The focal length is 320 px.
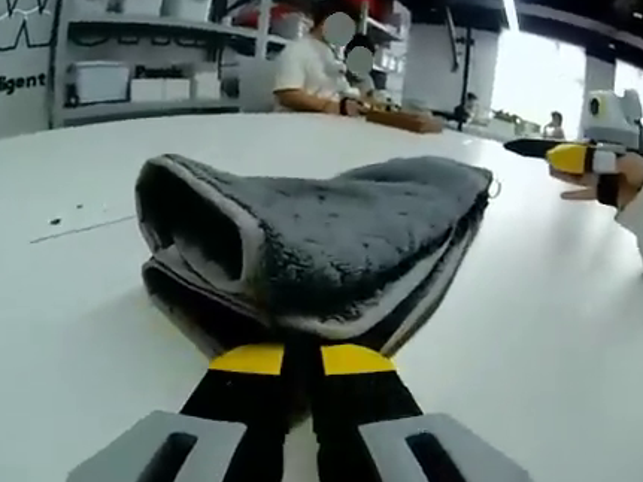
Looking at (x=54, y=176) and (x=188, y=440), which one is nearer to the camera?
(x=188, y=440)

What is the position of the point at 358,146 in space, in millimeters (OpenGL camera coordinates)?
(81, 197, -644)

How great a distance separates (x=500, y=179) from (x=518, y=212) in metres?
0.232

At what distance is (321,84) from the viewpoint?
1.403 m

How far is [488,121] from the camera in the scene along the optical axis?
345.7cm

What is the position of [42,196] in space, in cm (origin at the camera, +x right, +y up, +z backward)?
(-28.2, 3.5, -22.5)

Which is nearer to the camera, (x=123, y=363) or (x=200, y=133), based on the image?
(x=123, y=363)

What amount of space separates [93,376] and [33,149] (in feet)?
1.744

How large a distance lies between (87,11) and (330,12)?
58.09 inches

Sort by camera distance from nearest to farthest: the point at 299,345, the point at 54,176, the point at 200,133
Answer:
the point at 299,345
the point at 54,176
the point at 200,133

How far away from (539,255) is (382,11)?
5.598 metres

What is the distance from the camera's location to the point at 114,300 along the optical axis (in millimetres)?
141

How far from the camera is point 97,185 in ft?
0.898

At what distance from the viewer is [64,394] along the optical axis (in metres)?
0.084

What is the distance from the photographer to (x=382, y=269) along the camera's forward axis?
13.3 cm

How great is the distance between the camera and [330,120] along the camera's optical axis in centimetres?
111.1

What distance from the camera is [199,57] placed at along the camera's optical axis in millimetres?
2329

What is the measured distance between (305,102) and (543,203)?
3.737ft

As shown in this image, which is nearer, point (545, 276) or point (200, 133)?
point (545, 276)

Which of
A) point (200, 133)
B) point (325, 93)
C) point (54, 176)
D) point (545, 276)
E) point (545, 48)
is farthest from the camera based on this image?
point (545, 48)

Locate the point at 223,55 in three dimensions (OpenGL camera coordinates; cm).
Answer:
(-90.8, 170.9, -247.7)

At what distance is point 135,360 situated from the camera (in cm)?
11.4

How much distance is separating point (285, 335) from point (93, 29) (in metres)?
2.532
